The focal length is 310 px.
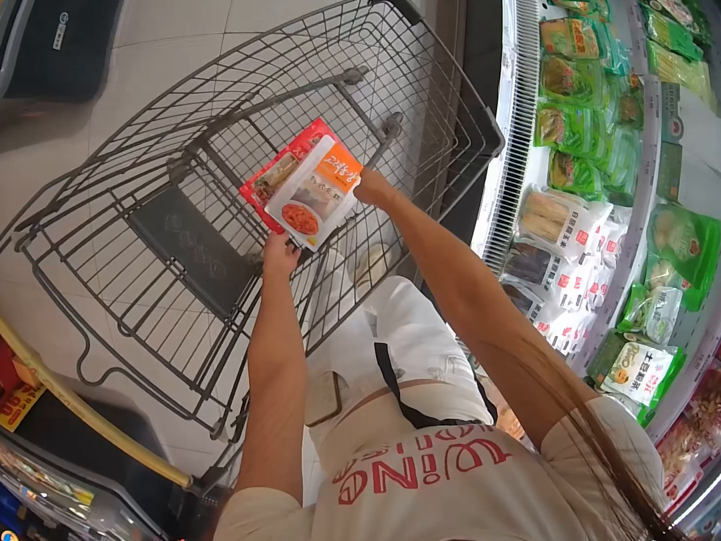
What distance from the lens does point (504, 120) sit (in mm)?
712

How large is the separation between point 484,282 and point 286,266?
362 mm

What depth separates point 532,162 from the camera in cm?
75.3

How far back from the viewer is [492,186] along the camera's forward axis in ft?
2.59

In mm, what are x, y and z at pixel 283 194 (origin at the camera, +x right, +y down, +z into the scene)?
(-170, -172, 656)

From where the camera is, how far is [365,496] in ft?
0.64

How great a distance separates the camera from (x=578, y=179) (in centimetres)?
73.2

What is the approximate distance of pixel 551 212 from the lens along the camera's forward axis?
0.72m

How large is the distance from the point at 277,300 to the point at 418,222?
0.24 metres

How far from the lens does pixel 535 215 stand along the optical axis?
2.484ft

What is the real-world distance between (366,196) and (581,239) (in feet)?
2.04

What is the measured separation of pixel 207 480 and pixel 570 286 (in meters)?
0.98

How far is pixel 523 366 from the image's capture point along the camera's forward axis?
0.27m

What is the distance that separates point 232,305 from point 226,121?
0.44m

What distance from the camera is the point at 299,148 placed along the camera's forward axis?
2.146ft

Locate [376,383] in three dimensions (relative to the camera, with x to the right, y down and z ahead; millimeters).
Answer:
(28, 183, 472)

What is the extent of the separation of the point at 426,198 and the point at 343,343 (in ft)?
2.43

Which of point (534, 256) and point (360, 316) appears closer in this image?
point (360, 316)

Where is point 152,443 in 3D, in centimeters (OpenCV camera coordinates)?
(-146.0, 126.2, 155.4)
